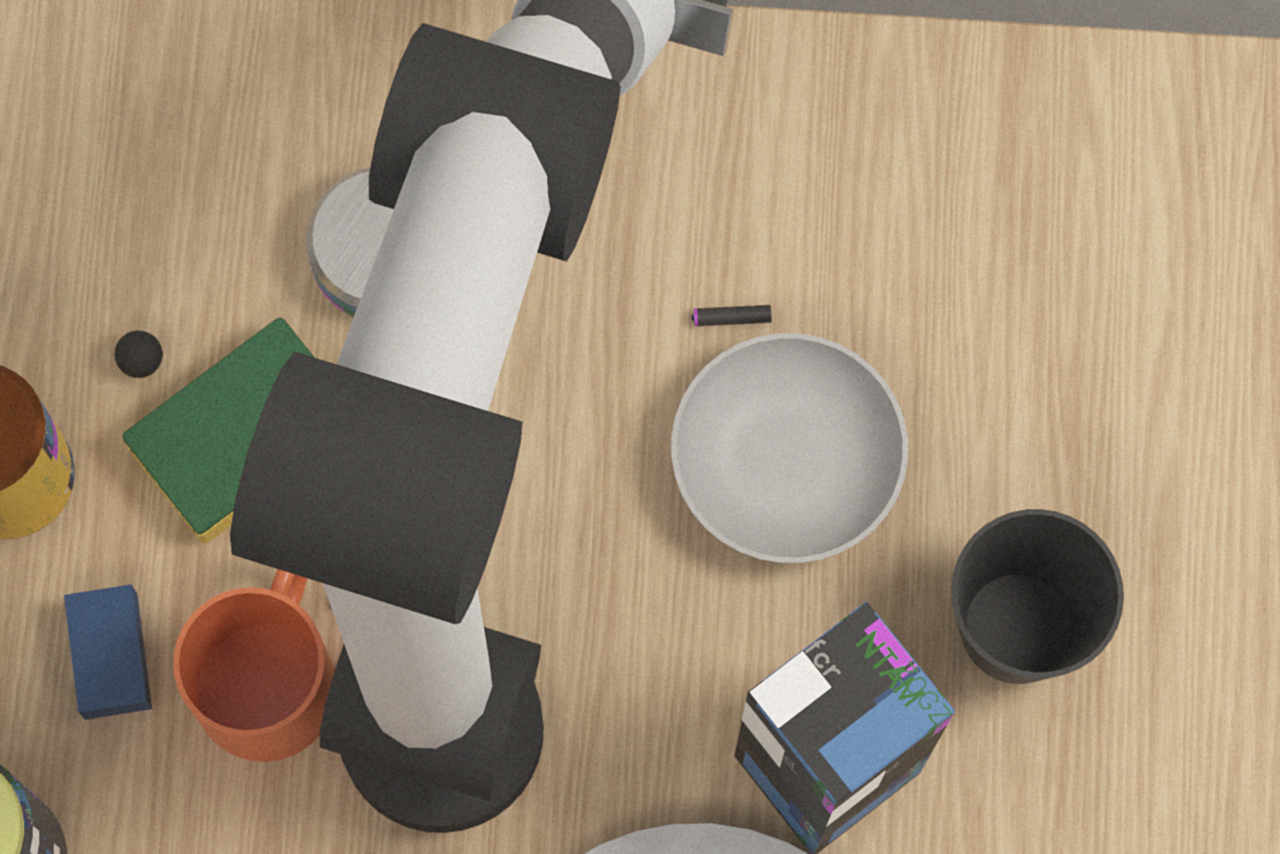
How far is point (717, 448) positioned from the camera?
6.225 ft

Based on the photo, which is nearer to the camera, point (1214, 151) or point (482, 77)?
point (482, 77)

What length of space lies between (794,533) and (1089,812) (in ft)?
0.730

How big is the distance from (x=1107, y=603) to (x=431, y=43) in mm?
526

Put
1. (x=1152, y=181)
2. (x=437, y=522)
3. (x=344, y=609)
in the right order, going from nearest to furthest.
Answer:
(x=437, y=522) → (x=344, y=609) → (x=1152, y=181)

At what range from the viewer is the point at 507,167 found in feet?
4.822

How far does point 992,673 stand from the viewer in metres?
1.843

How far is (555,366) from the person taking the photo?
1.916m

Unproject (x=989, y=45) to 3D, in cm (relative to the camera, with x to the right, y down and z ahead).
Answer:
(20.3, -22.2, 196.6)

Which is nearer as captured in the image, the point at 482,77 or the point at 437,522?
the point at 437,522

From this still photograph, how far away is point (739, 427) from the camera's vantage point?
1.903 m

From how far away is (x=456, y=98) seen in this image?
1497 millimetres

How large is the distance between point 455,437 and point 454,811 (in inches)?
21.72

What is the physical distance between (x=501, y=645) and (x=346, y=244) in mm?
286

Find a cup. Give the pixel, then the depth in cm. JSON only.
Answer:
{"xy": [1036, 596], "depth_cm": 188.0}

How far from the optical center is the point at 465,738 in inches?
67.34

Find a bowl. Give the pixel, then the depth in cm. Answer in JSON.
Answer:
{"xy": [789, 448], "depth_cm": 190.0}

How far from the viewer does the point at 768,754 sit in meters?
1.742

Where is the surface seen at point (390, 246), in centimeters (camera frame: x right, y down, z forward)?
(-10.5, -7.6, 142.7)
